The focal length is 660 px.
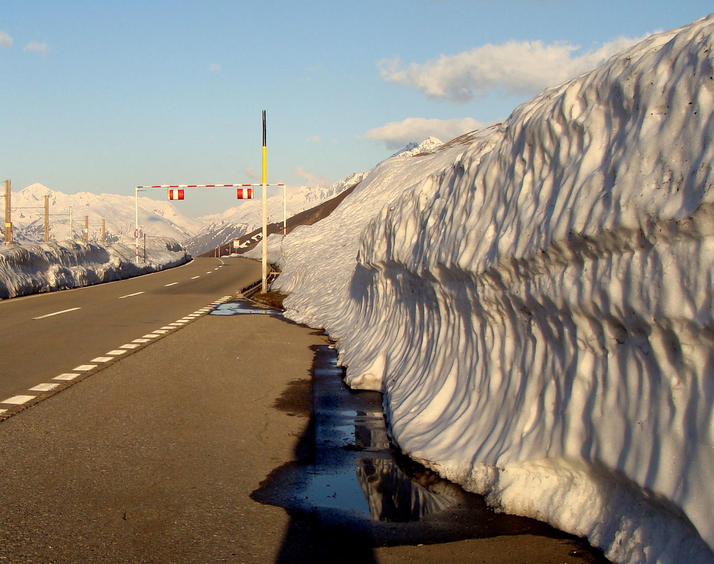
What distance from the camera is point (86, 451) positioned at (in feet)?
16.4

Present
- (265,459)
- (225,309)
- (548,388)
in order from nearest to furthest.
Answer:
(548,388) < (265,459) < (225,309)

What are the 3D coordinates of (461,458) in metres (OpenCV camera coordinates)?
(0.71, 1.19, 4.46)

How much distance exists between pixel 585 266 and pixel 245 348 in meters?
7.61

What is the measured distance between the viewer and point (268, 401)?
694 centimetres

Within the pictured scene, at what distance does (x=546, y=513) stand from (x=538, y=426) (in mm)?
513

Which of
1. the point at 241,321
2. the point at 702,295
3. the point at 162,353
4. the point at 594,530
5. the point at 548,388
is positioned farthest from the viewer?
the point at 241,321

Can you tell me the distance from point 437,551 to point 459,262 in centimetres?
266

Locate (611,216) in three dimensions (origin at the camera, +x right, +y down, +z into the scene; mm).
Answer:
(1332, -340, 3467)

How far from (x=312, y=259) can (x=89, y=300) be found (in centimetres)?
721

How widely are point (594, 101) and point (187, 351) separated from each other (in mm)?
7448

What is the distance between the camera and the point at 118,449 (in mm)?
5086

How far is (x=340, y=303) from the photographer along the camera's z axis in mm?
14023

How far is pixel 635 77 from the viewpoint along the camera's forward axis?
370cm

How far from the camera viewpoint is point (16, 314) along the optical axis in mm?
15453

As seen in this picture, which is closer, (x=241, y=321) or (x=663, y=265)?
(x=663, y=265)

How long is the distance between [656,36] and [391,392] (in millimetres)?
3956

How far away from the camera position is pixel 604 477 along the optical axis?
3.44m

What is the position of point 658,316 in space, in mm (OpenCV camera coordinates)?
(1398, 161, 3076)

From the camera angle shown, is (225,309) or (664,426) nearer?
(664,426)

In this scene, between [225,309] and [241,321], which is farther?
[225,309]

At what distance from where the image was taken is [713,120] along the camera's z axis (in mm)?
2992

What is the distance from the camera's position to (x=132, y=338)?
1136 centimetres
